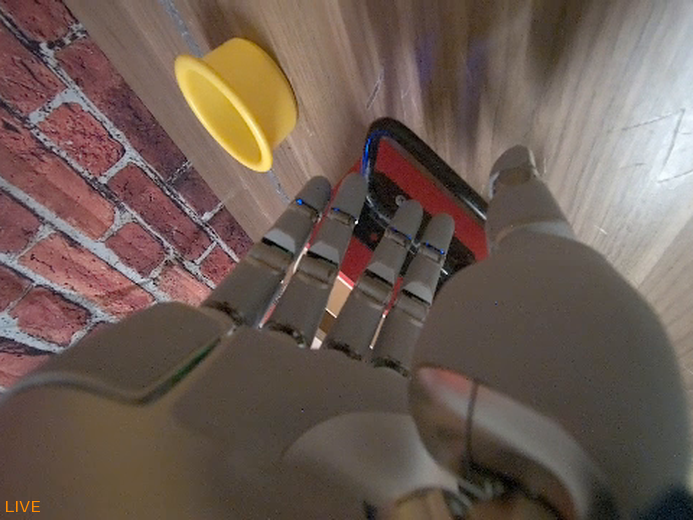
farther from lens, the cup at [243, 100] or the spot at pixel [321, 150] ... The spot at pixel [321, 150].
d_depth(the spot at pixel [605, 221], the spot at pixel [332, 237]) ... 1.3 in.
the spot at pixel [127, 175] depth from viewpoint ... 21.2 in.
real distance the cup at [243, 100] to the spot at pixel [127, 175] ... 16.3 in.
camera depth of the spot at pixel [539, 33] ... 4.7 in.
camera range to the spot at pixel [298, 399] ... 2.5 in.
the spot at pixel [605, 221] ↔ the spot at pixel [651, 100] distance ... 2.4 in.
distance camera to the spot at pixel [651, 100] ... 4.3 in.
